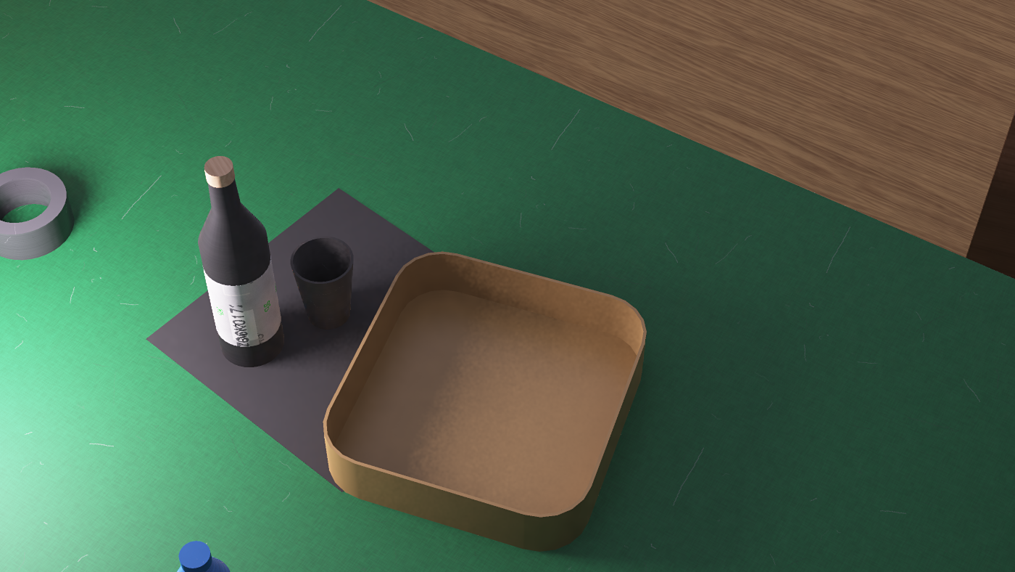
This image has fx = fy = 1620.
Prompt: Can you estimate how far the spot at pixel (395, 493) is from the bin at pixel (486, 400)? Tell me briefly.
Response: ~18 cm

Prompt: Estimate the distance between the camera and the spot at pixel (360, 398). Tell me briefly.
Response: Somewhere near 188 cm.

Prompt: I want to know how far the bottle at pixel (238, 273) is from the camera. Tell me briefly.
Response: It's roughly 178 cm from the lens.

